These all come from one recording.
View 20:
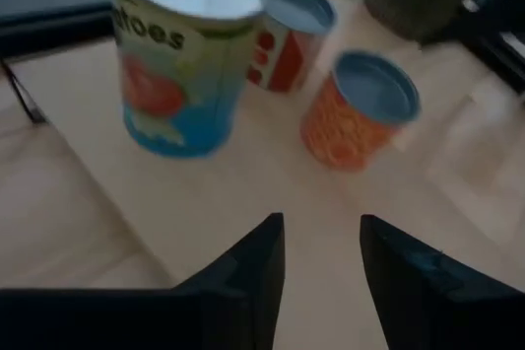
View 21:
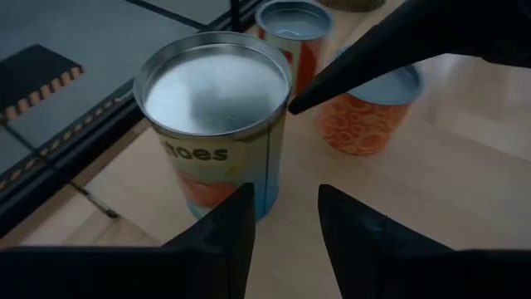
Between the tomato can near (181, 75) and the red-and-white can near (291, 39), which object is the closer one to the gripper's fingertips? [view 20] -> tomato can
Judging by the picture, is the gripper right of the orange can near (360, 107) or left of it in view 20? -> left
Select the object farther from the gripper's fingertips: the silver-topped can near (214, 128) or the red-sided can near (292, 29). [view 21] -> red-sided can
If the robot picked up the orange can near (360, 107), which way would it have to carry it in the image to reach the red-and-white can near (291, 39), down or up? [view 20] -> up
